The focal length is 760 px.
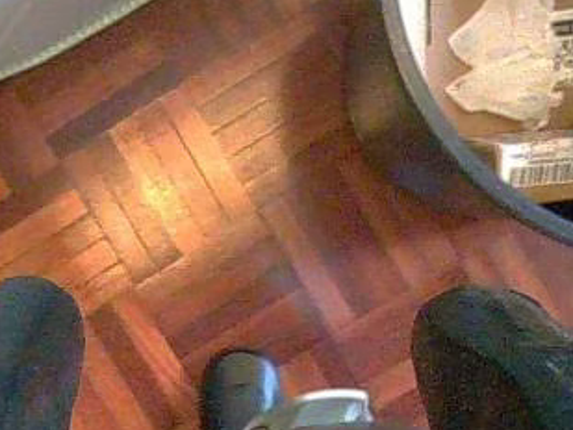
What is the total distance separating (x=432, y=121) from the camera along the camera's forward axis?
0.357 m

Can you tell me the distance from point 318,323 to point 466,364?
0.553m

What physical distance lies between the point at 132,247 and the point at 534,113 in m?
0.324

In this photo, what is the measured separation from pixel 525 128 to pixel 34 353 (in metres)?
0.473

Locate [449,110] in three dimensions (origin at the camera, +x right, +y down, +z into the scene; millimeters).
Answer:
(101, -65, 498)

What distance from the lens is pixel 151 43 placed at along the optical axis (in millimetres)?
626

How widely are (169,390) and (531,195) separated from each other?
1.073 feet

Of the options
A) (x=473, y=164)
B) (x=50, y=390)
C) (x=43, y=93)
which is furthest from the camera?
(x=43, y=93)

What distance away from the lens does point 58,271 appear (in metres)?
0.619

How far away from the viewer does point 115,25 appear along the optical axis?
2.051 feet

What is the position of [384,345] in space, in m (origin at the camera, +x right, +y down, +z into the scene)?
(0.081, 0.112, 0.642)

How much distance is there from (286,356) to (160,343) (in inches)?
4.23

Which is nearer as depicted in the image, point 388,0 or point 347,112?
point 388,0

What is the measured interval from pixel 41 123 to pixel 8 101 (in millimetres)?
33

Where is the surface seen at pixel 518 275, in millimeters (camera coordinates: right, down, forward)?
(192, 52, 654)

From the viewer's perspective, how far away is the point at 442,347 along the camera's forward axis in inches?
3.80

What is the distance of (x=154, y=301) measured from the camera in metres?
0.627

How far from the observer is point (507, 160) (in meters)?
0.480

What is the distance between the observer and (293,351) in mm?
635

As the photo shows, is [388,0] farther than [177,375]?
No

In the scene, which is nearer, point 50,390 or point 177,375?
point 50,390

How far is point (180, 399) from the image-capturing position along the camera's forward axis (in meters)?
0.624

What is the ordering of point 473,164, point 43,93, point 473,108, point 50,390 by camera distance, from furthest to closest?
point 43,93 > point 473,108 > point 473,164 > point 50,390
